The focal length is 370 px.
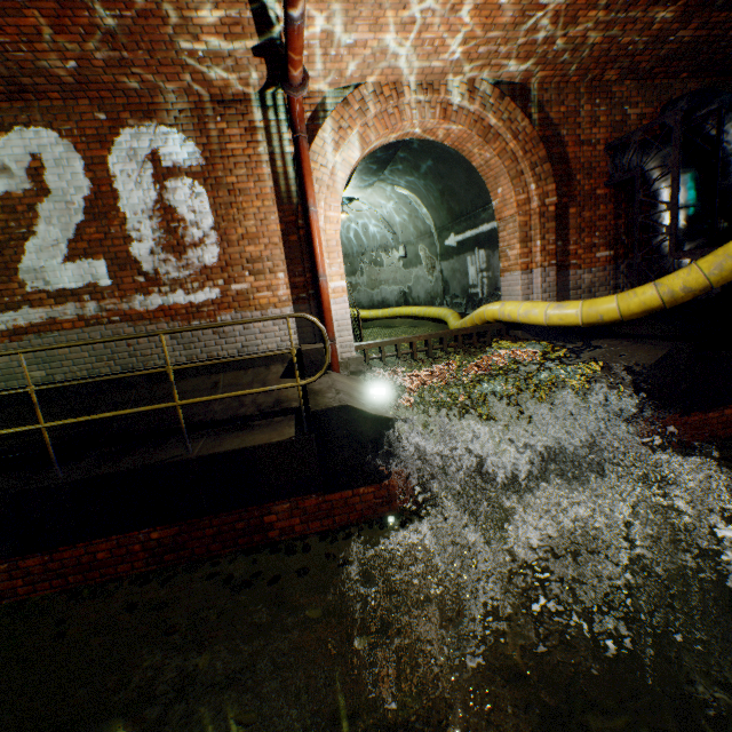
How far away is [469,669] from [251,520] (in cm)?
407

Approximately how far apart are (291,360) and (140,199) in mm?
3178

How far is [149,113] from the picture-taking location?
5.15 metres

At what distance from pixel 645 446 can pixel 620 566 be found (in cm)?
183

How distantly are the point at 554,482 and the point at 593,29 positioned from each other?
6.40 meters

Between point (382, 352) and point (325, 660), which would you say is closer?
point (325, 660)

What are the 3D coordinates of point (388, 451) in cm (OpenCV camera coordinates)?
(25, 97, 418)

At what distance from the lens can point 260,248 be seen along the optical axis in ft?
18.8

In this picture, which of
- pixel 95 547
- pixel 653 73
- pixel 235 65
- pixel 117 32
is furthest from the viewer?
pixel 653 73

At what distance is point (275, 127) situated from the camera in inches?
215

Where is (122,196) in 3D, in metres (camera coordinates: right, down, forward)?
(-3.49, -2.44, 5.26)

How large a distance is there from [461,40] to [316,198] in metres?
2.87

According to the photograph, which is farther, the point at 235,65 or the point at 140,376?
the point at 140,376

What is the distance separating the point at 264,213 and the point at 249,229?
34cm

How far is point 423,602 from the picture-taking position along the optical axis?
15.6 ft

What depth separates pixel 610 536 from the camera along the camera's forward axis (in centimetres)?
515

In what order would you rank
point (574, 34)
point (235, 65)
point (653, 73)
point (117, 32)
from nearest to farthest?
point (117, 32), point (235, 65), point (574, 34), point (653, 73)

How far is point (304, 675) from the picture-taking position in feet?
15.1

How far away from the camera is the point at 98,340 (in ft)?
11.7

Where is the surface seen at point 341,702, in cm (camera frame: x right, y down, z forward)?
(-32, 439, 477)

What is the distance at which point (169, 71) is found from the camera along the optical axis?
4773mm

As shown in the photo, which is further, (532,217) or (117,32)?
(532,217)

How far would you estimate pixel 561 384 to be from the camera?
4910 millimetres
